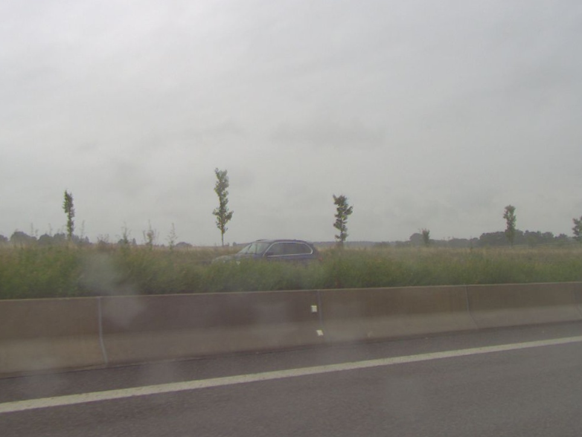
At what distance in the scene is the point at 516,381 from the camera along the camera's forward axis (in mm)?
6791

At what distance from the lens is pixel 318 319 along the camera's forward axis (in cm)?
906

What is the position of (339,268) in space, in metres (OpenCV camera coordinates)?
(0.77, 0.80, 10.05)

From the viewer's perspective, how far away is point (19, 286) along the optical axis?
6.44 meters

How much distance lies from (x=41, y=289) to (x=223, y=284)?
274 centimetres

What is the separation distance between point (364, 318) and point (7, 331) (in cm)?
552

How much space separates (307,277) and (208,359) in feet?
8.01

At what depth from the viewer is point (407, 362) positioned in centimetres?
767

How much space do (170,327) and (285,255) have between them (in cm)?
356

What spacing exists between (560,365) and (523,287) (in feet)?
15.9

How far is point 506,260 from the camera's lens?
1291 centimetres

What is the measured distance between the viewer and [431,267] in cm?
1138

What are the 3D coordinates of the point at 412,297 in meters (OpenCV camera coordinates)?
(2.00, 1.29, 10.47)

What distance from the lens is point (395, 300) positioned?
10189mm

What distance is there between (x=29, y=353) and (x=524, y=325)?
8.85 metres

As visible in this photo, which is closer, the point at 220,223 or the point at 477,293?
the point at 477,293

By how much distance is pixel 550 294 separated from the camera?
13026 mm

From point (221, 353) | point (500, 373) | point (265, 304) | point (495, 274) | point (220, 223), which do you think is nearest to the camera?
point (500, 373)

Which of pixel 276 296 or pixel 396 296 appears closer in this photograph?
pixel 276 296

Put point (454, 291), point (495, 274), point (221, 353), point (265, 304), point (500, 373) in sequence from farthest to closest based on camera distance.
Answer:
point (495, 274)
point (454, 291)
point (265, 304)
point (221, 353)
point (500, 373)

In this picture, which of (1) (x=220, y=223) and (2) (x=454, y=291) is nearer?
(2) (x=454, y=291)

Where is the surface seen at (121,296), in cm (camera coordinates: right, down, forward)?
(-210, 93, 711)

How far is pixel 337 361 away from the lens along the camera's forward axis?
7.51m
